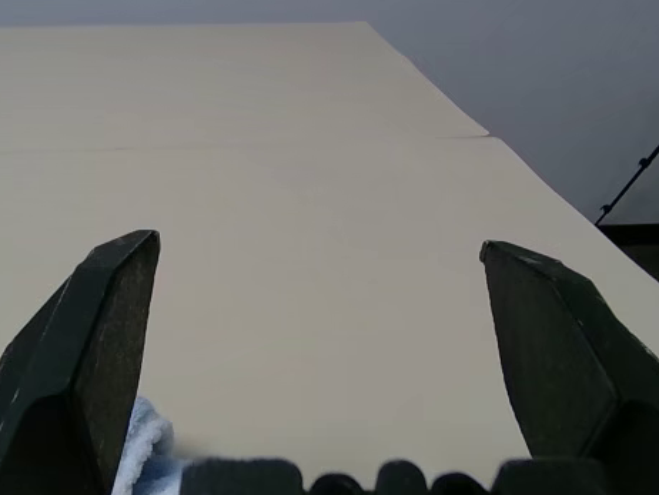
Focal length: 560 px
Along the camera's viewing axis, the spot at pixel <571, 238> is thirty-three centimetres out.
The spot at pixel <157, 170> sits forty-two centimetres from the camera.
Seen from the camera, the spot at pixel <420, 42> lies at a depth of one hundred two centimetres.
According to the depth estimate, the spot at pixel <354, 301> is twenty-eight centimetres from the camera.
